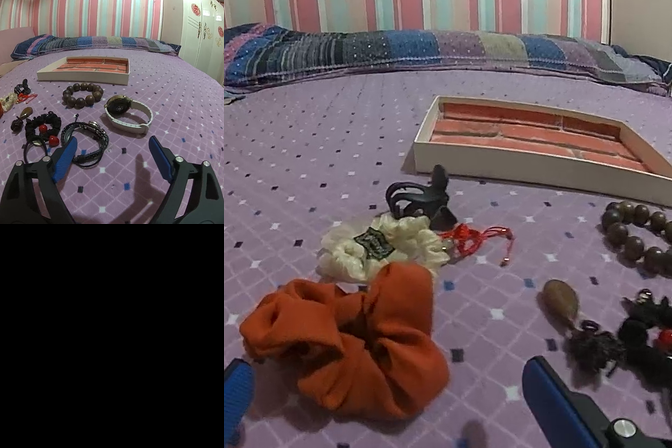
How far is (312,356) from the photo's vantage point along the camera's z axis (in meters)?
0.11

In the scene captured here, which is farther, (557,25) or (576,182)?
(557,25)

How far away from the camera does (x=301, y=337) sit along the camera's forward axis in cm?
10.0

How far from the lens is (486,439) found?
122mm

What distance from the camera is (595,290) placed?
0.692ft

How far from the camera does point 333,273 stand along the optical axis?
7.76 inches

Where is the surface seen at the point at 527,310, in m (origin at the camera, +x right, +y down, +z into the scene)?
(0.049, 0.050, 0.190)

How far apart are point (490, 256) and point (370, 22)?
5.524 ft

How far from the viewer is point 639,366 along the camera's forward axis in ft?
0.51

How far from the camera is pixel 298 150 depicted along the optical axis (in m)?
0.41

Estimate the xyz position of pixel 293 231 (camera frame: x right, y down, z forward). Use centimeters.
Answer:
(-12.3, 0.5, 24.3)

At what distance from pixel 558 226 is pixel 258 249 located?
0.24 metres

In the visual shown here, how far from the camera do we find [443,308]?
0.613 ft

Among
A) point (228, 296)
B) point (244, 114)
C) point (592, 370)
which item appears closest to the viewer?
point (592, 370)

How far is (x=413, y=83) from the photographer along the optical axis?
81.1 centimetres

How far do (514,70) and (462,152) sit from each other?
917 millimetres

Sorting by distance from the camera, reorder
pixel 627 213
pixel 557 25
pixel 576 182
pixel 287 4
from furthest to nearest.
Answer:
pixel 557 25, pixel 287 4, pixel 576 182, pixel 627 213

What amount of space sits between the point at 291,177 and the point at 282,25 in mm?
1598

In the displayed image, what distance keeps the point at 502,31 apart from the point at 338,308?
185.5 cm

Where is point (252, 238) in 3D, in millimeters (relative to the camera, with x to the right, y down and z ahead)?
(-157, 9, 231)

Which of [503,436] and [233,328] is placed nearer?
[503,436]

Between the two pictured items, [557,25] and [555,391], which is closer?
[555,391]

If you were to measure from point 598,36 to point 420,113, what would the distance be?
1.74 m
